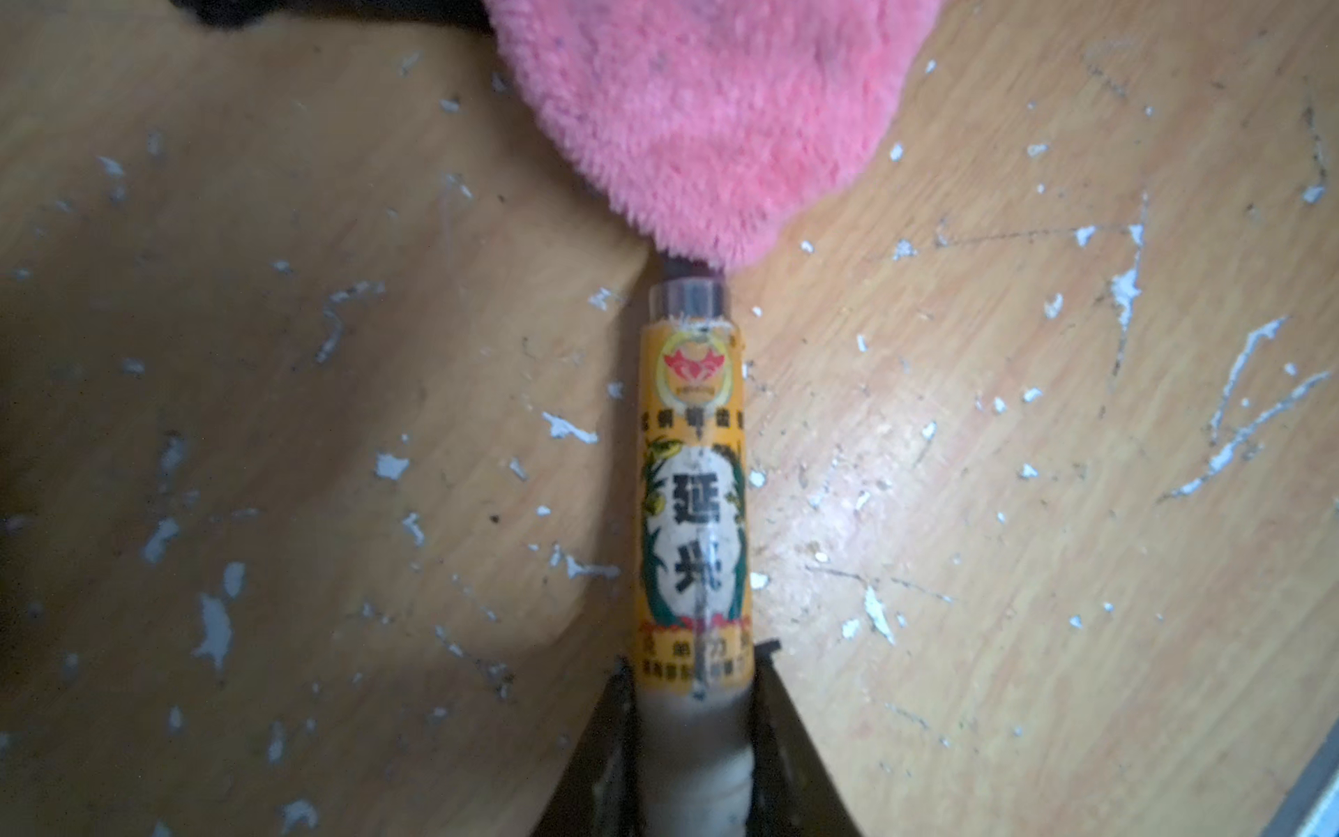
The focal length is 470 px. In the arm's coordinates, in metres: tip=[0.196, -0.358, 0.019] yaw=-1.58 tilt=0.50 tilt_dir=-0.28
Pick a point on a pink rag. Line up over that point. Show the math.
Pink rag: pixel (718, 109)
Going straight down, the gripper lands at: (686, 689)
Gap right in the picture ≈ 0.004 m
Gap up in the picture ≈ 0.104 m
Picture right, in the arm's axes = (cos(yaw), sin(yaw)) = (cos(-1.58), sin(-1.58)) = (-0.009, -1.000)
Picture up, in the arm's axes = (-sin(yaw), cos(yaw)) = (1.000, -0.009)
Move = gap right × picture right + gap up × picture up = 0.004 × (-0.009, -1.000) + 0.104 × (1.000, -0.009) = (0.104, -0.005) m
Target = tip + move = (0.196, -0.358) + (0.104, -0.005) = (0.300, -0.363) m
Distance to move = √(0.104² + (-0.005)²) = 0.104 m
Lined up before the move (within 0.02 m)? 0.104 ≥ 0.02, so no
